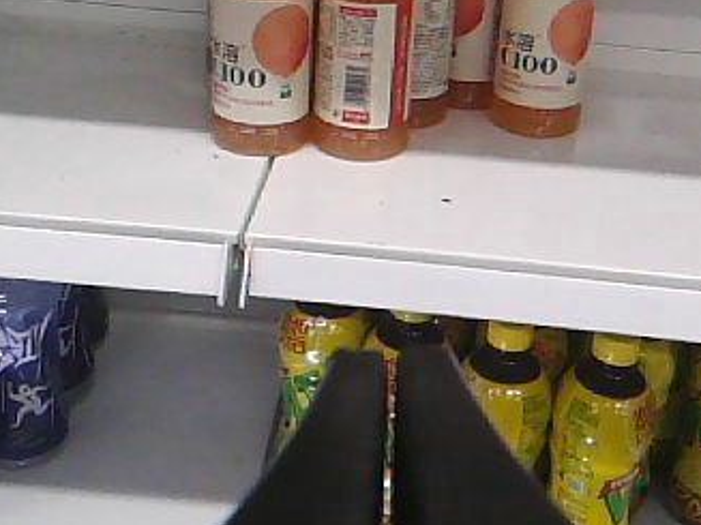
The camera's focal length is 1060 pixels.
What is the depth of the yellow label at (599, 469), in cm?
67.8
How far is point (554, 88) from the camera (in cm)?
72.7
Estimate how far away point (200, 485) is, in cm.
83.4
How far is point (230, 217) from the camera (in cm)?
60.7
